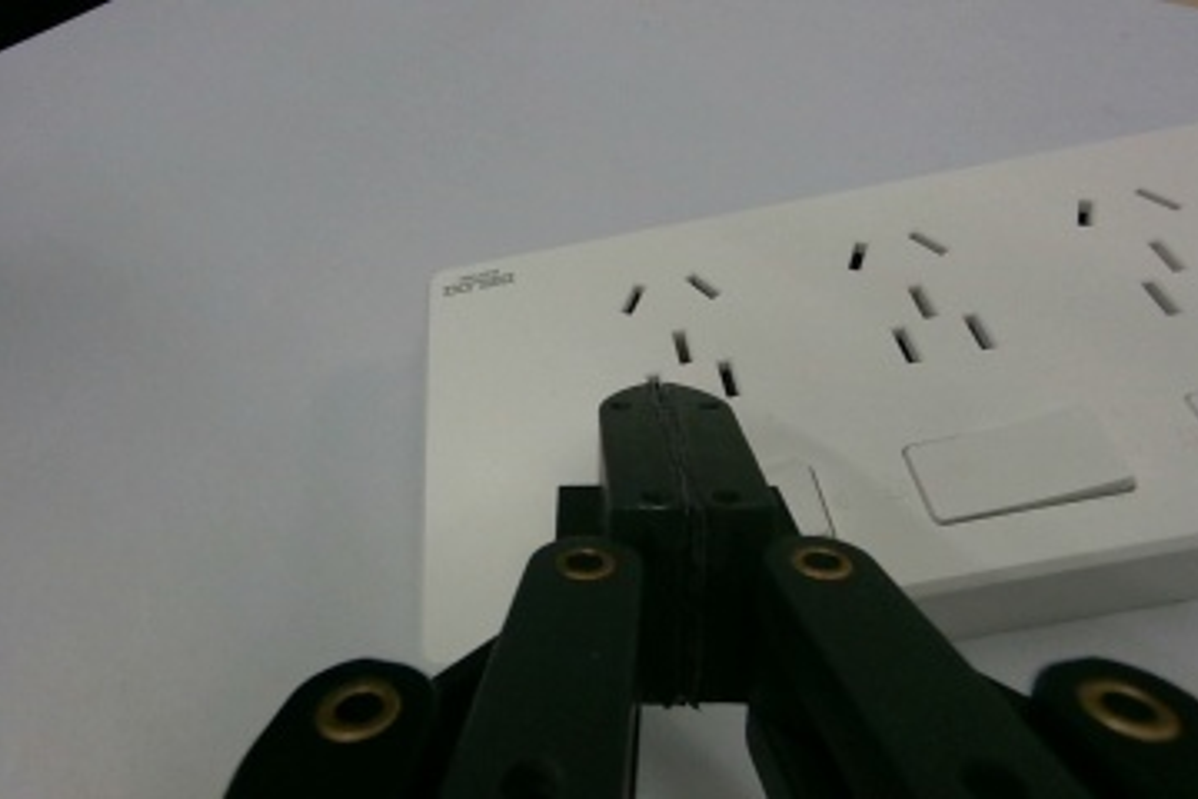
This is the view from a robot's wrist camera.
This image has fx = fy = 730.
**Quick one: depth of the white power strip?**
12.3 cm.

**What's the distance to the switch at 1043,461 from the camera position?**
10.8 cm.

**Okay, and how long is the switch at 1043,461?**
2.9 cm.

